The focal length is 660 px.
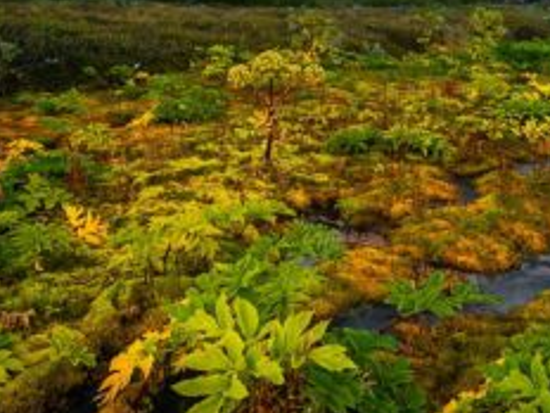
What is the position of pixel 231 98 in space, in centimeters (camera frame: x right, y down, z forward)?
(-107, -281, 1724)

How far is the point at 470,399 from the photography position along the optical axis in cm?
459

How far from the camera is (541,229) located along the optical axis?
887 cm

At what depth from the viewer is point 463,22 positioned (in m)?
35.6

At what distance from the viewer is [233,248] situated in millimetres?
8184

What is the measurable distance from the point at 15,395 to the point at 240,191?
4878 mm

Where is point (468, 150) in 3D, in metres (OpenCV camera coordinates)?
(3.81, -1.08, 12.58)

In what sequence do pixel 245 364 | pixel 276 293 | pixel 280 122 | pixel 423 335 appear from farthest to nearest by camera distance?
pixel 280 122 > pixel 423 335 > pixel 276 293 > pixel 245 364

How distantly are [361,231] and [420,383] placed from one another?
12.4ft

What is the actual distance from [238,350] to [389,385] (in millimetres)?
1373

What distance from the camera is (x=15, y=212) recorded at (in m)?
7.88

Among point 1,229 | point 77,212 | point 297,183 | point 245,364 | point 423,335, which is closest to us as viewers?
point 245,364

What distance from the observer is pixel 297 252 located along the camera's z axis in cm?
693

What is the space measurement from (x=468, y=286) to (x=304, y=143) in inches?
284

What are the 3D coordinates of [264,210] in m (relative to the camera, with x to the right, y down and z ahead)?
(-0.08, 0.02, 7.30)

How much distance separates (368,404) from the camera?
4711mm

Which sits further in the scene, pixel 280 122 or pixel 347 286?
pixel 280 122

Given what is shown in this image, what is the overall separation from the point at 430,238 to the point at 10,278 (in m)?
4.87

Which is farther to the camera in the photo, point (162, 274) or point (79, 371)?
point (162, 274)

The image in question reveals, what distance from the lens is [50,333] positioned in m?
6.43

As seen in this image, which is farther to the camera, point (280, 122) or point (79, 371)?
point (280, 122)

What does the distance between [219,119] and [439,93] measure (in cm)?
650

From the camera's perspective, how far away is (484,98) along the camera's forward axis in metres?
16.7
